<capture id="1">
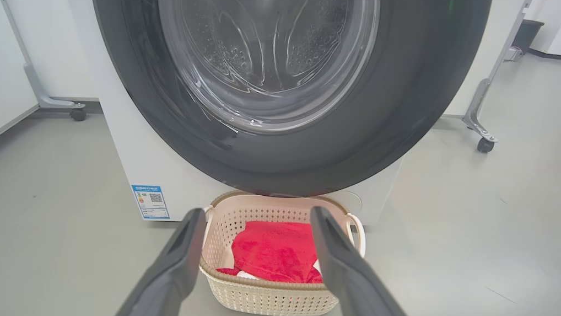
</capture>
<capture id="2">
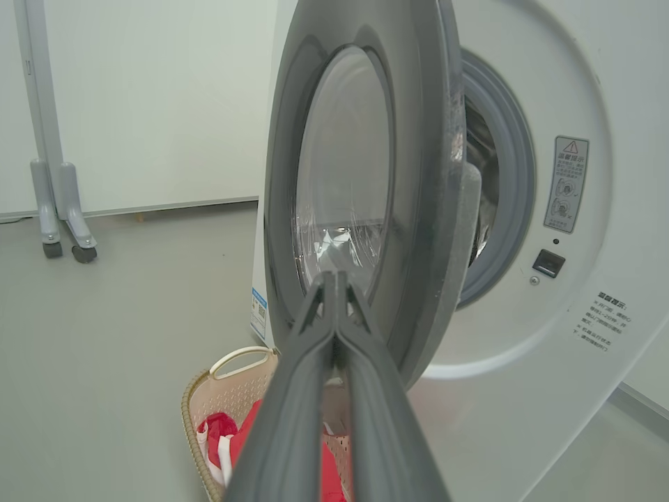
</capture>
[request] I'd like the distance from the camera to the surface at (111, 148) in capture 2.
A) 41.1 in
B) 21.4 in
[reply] A
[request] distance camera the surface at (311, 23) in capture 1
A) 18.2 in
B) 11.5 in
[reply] A
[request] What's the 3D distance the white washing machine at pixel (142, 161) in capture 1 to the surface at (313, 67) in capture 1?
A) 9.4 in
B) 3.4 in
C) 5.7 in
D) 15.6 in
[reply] D
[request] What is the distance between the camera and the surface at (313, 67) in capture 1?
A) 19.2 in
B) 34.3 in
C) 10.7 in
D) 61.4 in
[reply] A
